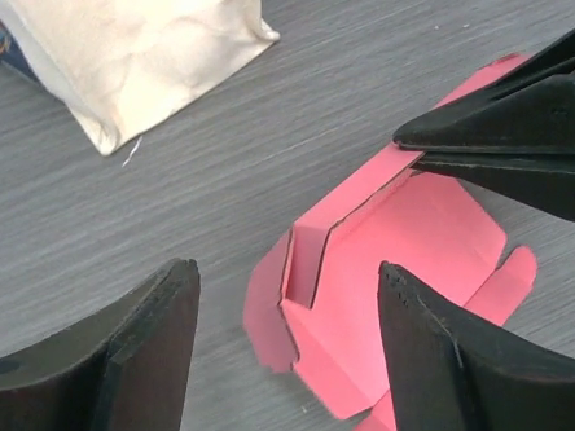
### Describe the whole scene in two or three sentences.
A pinkish-red folded box with open flaps is on a grey wood-grain surface, with black pointed tips at its upper edge. A cream-coloured sheet or cloth is at the upper left. Two dark gripper fingers are at the bottom of the view.

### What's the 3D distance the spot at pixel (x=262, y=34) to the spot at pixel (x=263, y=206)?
12 centimeters.

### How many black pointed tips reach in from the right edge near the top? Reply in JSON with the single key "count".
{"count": 2}

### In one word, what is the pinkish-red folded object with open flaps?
Box

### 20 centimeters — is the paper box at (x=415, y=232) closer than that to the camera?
No.

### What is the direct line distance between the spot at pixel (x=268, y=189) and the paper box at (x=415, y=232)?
10 centimeters.

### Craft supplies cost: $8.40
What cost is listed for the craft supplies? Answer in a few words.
$8.40

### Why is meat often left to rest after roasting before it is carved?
Resting helps the meat keep more of its juices when it is cut.

